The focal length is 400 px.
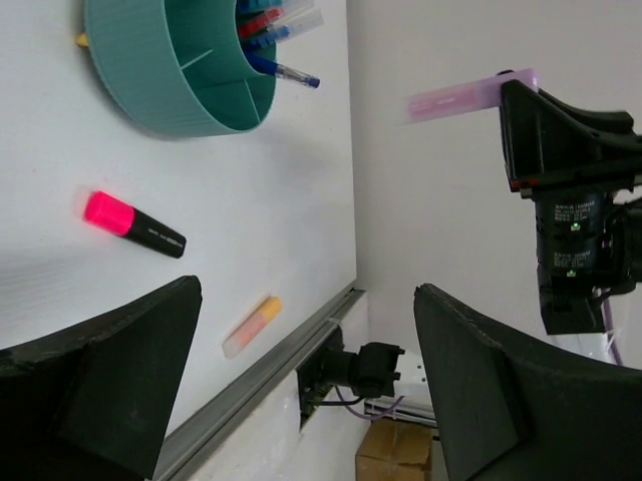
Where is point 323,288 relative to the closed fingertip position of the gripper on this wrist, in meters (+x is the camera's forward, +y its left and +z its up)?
(0.606, -0.011, -0.068)

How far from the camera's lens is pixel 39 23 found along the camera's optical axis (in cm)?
27.1

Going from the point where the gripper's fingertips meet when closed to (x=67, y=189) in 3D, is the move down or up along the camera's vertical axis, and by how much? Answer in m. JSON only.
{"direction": "up", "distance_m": 0.057}

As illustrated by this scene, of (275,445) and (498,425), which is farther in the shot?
(275,445)

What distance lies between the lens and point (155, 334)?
0.112 metres

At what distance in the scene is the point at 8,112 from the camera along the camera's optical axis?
0.835 ft

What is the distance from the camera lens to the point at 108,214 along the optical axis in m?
0.308

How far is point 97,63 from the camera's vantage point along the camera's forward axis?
28.8cm

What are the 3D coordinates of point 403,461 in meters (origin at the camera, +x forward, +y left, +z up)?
(0.912, -0.193, -0.508)

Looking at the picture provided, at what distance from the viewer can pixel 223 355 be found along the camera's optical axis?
47.2cm

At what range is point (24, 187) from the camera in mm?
264

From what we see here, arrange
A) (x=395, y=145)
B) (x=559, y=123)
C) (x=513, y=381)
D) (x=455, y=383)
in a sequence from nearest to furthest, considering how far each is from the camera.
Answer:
(x=513, y=381) → (x=455, y=383) → (x=559, y=123) → (x=395, y=145)

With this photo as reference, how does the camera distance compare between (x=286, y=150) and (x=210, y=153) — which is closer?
(x=210, y=153)

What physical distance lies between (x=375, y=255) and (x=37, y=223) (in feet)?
2.531

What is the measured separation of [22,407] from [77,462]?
24mm

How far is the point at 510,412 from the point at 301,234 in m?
0.594

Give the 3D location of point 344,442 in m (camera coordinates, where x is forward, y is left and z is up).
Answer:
(0.881, -0.053, -0.447)

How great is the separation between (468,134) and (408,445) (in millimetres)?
742

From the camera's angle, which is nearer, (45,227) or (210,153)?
(45,227)

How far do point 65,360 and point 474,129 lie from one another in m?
0.878

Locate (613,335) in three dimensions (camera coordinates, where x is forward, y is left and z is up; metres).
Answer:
(0.415, -0.312, -0.097)

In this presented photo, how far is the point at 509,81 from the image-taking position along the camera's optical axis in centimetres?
30.2

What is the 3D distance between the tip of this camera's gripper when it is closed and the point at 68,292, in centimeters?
23.4

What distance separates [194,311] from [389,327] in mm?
888

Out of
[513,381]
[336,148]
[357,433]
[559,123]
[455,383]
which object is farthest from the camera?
[357,433]

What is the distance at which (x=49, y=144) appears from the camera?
0.913 feet

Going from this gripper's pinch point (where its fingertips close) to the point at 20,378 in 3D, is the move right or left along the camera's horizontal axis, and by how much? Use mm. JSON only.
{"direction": "left", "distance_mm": 42}
